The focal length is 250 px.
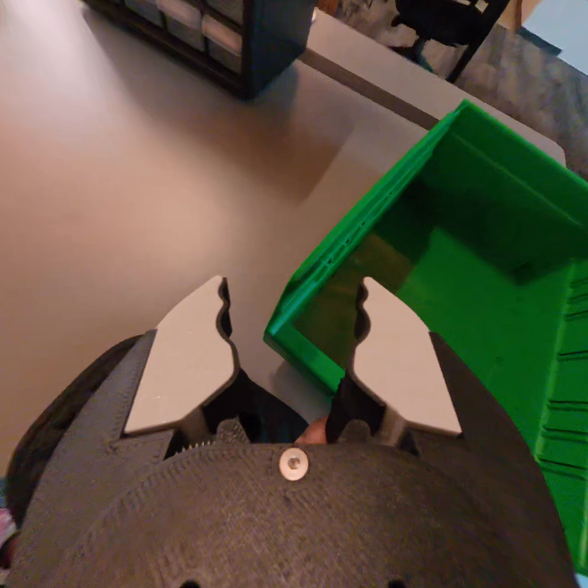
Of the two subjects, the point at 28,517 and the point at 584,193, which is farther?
the point at 584,193

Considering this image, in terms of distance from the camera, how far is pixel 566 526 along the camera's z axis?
143 mm

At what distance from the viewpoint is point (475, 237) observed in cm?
30.6

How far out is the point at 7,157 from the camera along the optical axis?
0.220 meters

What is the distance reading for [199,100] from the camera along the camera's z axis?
305 millimetres

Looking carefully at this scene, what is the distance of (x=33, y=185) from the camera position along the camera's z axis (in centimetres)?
21.6

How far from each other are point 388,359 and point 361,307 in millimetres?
28

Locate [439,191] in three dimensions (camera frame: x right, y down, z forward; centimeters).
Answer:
(17.3, -12.2, 29.3)

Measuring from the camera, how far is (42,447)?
14.0 centimetres

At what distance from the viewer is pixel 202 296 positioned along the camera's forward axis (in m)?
0.107

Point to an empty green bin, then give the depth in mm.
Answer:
[477,254], 305 mm

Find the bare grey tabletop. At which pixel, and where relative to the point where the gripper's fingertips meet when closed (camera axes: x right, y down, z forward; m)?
[127, 190], offset (-0.158, -0.090, 0.091)

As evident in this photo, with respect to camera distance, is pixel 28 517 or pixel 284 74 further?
pixel 284 74

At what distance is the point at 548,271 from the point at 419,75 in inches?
16.92

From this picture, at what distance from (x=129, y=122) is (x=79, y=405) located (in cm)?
28.1

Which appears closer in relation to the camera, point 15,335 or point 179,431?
point 179,431

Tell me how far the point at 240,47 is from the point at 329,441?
1.290 ft

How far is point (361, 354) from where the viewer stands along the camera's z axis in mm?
80

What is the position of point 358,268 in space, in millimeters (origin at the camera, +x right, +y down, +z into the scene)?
(67, -27, 257)
